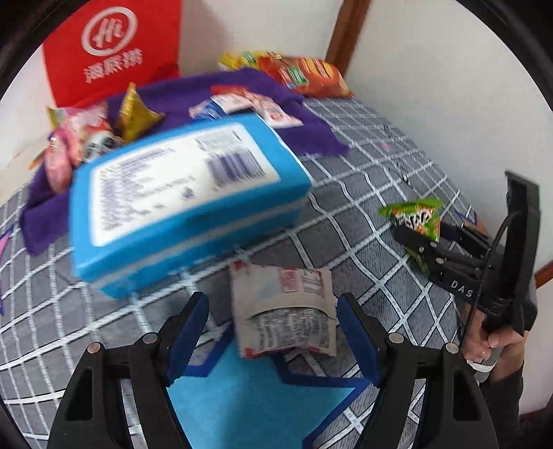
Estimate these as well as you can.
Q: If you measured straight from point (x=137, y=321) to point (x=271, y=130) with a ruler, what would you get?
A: Looks like 168 millimeters.
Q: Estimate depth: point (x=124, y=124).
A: I'd say 159 millimeters.
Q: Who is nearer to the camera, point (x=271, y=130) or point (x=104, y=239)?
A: Should be point (x=104, y=239).
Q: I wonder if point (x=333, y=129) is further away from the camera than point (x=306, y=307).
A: yes
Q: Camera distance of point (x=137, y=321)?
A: It's about 115 millimeters away.
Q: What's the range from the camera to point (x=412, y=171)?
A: Approximately 269 millimeters.
